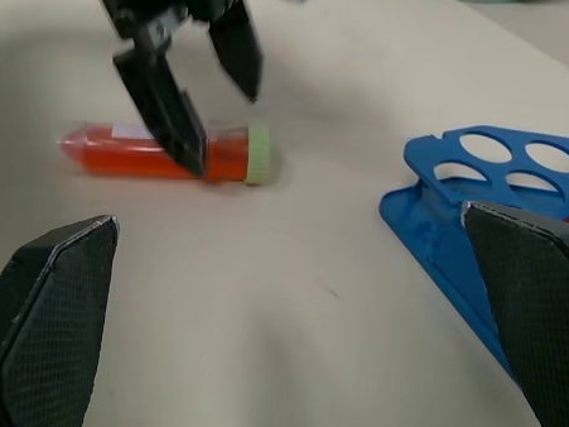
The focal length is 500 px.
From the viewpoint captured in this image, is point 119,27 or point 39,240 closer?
point 39,240

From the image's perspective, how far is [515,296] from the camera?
8.8 cm

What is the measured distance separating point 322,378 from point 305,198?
0.350 feet

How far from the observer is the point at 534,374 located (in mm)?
83

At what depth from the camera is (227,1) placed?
0.24m

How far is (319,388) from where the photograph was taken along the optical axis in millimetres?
200

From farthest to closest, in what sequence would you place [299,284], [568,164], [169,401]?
[568,164]
[299,284]
[169,401]

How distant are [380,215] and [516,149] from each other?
7.8 cm

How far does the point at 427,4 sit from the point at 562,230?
52.5 cm

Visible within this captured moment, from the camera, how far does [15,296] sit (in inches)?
2.44

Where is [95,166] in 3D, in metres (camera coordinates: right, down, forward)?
(-0.099, -0.025, 0.253)

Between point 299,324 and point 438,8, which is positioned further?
point 438,8

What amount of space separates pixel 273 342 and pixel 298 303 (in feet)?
0.08

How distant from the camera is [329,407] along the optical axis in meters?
0.20

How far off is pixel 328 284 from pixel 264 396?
0.217 ft

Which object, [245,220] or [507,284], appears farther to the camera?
[245,220]

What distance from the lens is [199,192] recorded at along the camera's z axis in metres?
0.27

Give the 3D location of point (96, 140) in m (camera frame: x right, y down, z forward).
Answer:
(-0.097, -0.038, 0.250)

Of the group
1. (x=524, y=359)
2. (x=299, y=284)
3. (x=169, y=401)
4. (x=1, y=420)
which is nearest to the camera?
(x=1, y=420)

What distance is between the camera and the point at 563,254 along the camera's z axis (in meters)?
0.07

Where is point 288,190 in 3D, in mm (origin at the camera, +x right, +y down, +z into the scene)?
(2, -13, 282)

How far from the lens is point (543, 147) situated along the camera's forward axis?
0.30 metres

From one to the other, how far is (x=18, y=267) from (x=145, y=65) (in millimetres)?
169
